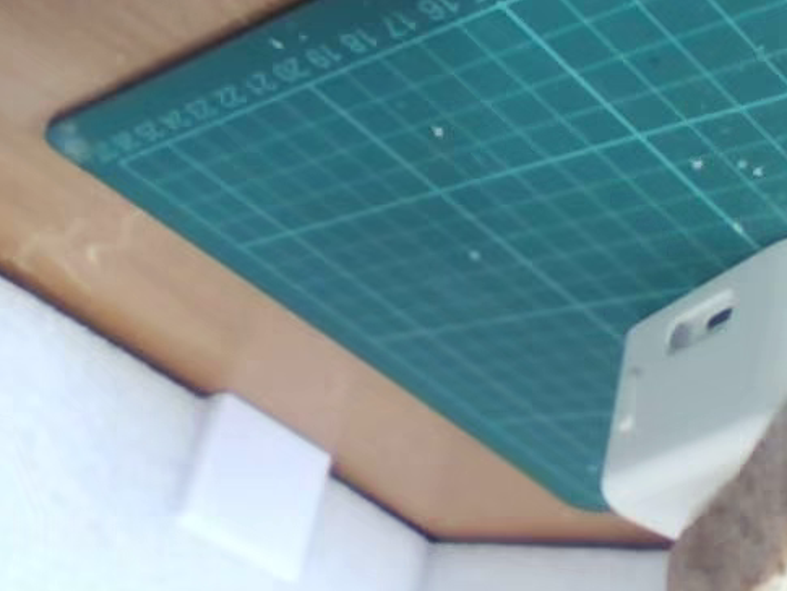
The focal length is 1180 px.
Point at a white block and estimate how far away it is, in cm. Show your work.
Location: (255, 479)
Edges: (236, 552), (273, 421)
Size in the image = √((273 − 236)² + (552 − 421)²) = 136 px
Actual size ≈ 6.5 cm
Depth = focal length × actual size ÷ size in the image = 1180 × 6.5 ÷ 136 = 56.4 cm
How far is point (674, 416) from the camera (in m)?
0.354
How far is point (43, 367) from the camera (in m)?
0.542
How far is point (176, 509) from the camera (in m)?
0.565
